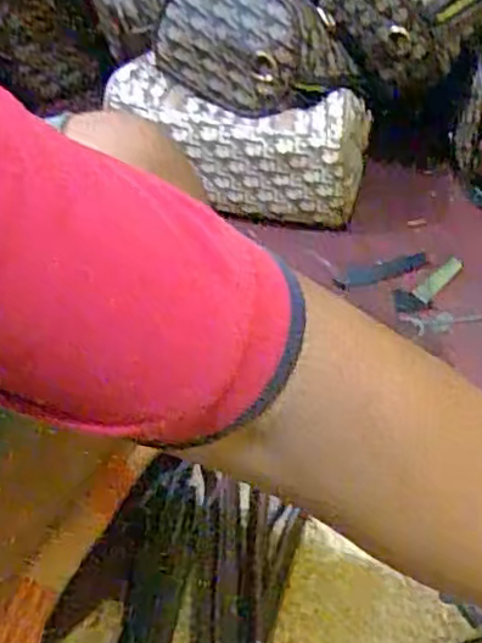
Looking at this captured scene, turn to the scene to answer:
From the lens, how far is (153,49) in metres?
0.76

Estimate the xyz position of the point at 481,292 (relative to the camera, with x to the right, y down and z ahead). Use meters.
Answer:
(0.230, -0.027, 0.703)

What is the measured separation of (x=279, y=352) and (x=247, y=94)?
519mm

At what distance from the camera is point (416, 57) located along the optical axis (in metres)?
0.70

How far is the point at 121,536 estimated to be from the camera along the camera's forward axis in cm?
54.8

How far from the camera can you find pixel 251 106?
0.73 meters

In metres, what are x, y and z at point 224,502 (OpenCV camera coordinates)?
(-0.010, 0.135, 0.563)

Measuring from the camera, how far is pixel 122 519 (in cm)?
55.4

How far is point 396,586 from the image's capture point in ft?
1.70

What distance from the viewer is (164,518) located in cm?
55.2

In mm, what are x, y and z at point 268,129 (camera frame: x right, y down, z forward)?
(28, -170, 697)

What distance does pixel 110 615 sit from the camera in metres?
0.52

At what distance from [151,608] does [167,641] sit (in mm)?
25

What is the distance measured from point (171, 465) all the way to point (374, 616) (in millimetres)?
183

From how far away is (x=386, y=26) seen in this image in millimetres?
696
